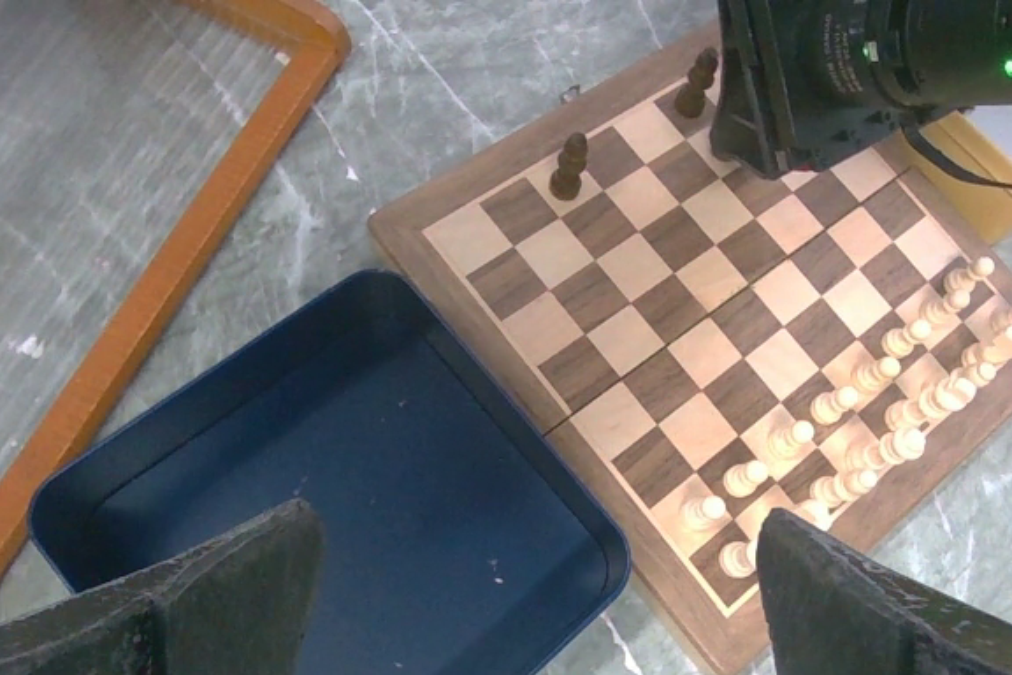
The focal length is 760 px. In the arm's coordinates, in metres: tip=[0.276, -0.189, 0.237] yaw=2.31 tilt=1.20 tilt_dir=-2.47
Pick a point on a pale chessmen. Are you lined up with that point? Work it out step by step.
Pale chessmen: at (835, 403)
Going straight down, the gripper lands at: (474, 604)
Gap right in the image ≈ 0.178 m
Gap up in the image ≈ 0.102 m
Image right, in the arm's axes = (cos(yaw), sin(yaw)) = (cos(2.31), sin(2.31)) = (-0.674, 0.739)
Image up, in the arm's axes = (-sin(yaw), cos(yaw)) = (-0.739, -0.674)
Move = gap right * image right + gap up * image up = 0.178 * (-0.674, 0.739) + 0.102 * (-0.739, -0.674) = (-0.195, 0.063) m
Goal = tip + move = (0.276, -0.189) + (-0.195, 0.063) = (0.081, -0.126) m
Length of the move = sqrt((-0.195)^2 + 0.063^2) = 0.205 m
Lined up (within 0.02 m)? 0.205 >= 0.02, so no
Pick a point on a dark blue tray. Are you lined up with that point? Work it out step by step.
Dark blue tray: at (354, 417)
Going straight down, the gripper lands at: (474, 604)
Gap right in the image ≈ -0.064 m
Gap up in the image ≈ 0.090 m
Image right, in the arm's axes = (cos(yaw), sin(yaw)) = (cos(2.31), sin(2.31)) = (-0.674, 0.739)
Image up, in the arm's axes = (-sin(yaw), cos(yaw)) = (-0.739, -0.674)
Move = gap right * image right + gap up * image up = -0.064 * (-0.674, 0.739) + 0.090 * (-0.739, -0.674) = (-0.023, -0.108) m
Goal = tip + move = (0.276, -0.189) + (-0.023, -0.108) = (0.253, -0.297) m
Length of the move = sqrt((-0.023)^2 + (-0.108)^2) = 0.110 m
Lined up (within 0.02 m)? 0.110 >= 0.02, so no
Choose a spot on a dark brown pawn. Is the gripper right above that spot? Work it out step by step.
Dark brown pawn: at (577, 148)
Going straight down, the gripper lands at: (474, 604)
Gap right in the image ≈ 0.036 m
Gap up in the image ≈ 0.213 m
Image right, in the arm's axes = (cos(yaw), sin(yaw)) = (cos(2.31), sin(2.31)) = (-0.674, 0.739)
Image up, in the arm's axes = (-sin(yaw), cos(yaw)) = (-0.739, -0.674)
Move = gap right * image right + gap up * image up = 0.036 * (-0.674, 0.739) + 0.213 * (-0.739, -0.674) = (-0.182, -0.117) m
Goal = tip + move = (0.276, -0.189) + (-0.182, -0.117) = (0.094, -0.306) m
Length of the move = sqrt((-0.182)^2 + (-0.117)^2) = 0.216 m
Lined up (within 0.02 m)? 0.216 >= 0.02, so no
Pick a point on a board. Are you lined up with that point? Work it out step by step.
Board: at (670, 303)
Going straight down, the gripper lands at: (474, 604)
Gap right in the image ≈ 0.093 m
Gap up in the image ≈ 0.154 m
Image right, in the arm's axes = (cos(yaw), sin(yaw)) = (cos(2.31), sin(2.31)) = (-0.674, 0.739)
Image up, in the arm's axes = (-sin(yaw), cos(yaw)) = (-0.739, -0.674)
Move = gap right * image right + gap up * image up = 0.093 * (-0.674, 0.739) + 0.154 * (-0.739, -0.674) = (-0.176, -0.035) m
Goal = tip + move = (0.276, -0.189) + (-0.176, -0.035) = (0.100, -0.224) m
Length of the move = sqrt((-0.176)^2 + (-0.035)^2) = 0.179 m
Lined up (within 0.02 m)? 0.179 >= 0.02, so no
